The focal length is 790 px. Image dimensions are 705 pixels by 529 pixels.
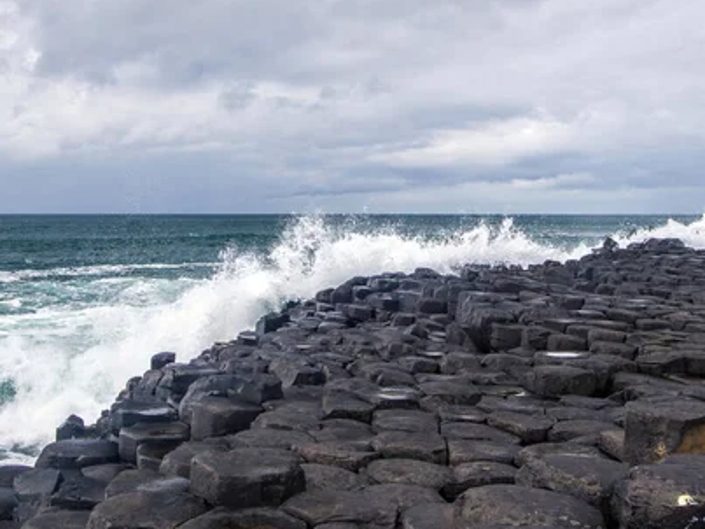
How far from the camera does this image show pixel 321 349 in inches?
335

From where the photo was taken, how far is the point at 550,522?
9.51 feet

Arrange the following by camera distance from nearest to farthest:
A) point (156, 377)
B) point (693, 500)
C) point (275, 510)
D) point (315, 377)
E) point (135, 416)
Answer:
point (693, 500) < point (275, 510) < point (135, 416) < point (315, 377) < point (156, 377)

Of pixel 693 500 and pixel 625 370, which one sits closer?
pixel 693 500

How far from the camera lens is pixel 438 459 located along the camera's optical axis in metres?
4.56

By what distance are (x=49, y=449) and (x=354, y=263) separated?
16794mm

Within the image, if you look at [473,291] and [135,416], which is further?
[473,291]

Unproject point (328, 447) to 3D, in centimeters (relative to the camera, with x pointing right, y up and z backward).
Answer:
(-14, -108, -466)

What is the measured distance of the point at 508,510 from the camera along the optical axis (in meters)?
3.01

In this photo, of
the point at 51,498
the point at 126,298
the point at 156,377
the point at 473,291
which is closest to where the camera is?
the point at 51,498

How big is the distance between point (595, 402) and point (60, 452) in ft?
12.4

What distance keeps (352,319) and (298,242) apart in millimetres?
17070

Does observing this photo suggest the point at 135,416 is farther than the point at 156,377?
No

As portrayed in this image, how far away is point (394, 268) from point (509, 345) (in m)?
14.0

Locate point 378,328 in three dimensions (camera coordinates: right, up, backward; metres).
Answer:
(0.33, -0.81, -9.96)

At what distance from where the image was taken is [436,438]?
4.83 meters

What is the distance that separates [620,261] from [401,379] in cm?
1245

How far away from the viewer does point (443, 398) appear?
5.99 m

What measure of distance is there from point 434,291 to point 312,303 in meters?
2.65

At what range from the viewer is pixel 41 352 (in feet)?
47.6

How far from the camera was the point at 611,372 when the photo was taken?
640 cm

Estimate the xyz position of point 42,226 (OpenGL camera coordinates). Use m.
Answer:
(-30.59, 3.73, -78.00)

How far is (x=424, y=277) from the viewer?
595 inches
